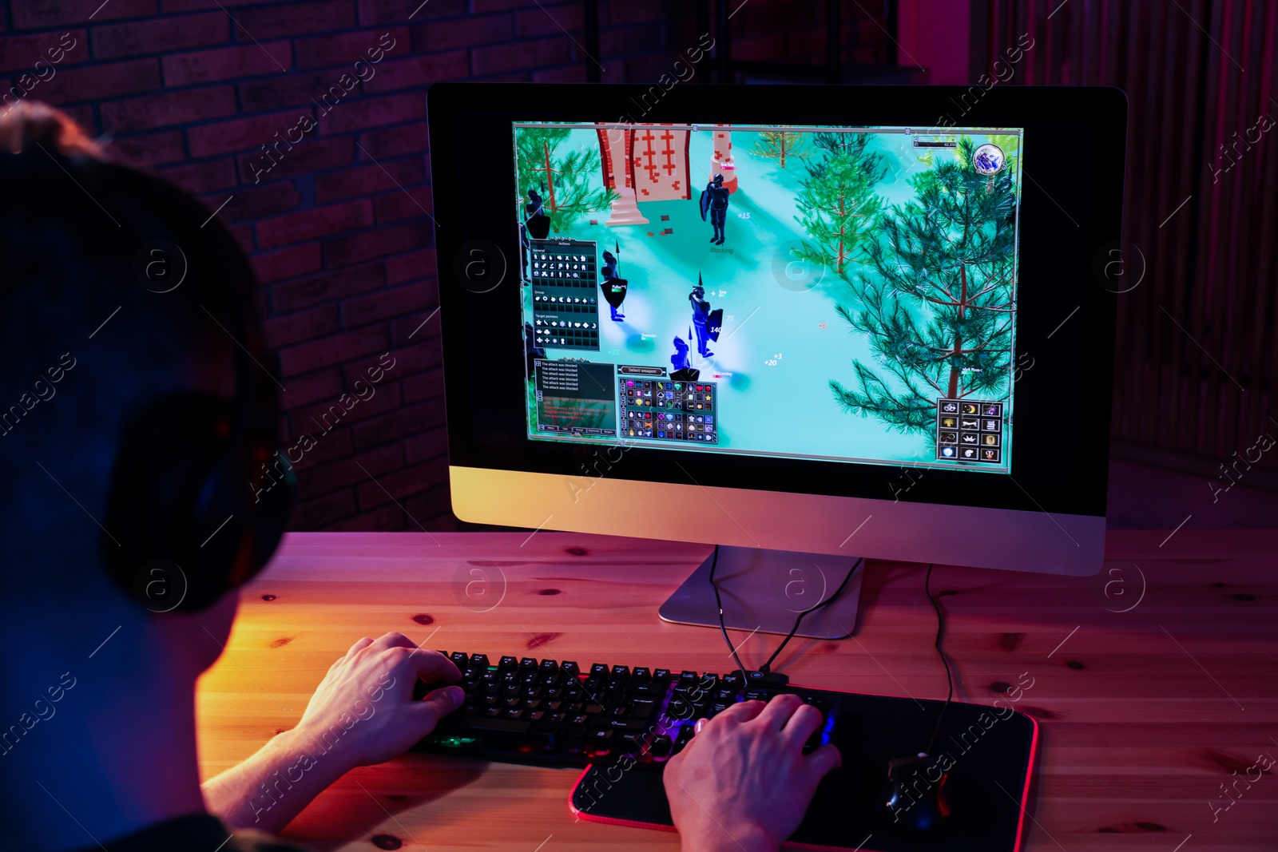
How much depth separates the headphones located at 197,446 from the mechanical keyboard located at 594,709? In metres, please. A rough figure will do. Digits only. -> 0.4
camera to the black cable located at 943,658 distance pls
In metres, please. A rough figure will do. Digits only. -> 1.5
Find the distance between the computer monitor located at 781,323 and the camera. In metres, please. A rough figure will do. Digits only. -> 1.5
Depth of the monitor stand located at 770,592 from the viewer? In metres, please. A rough figure will do. Digits only. -> 1.6
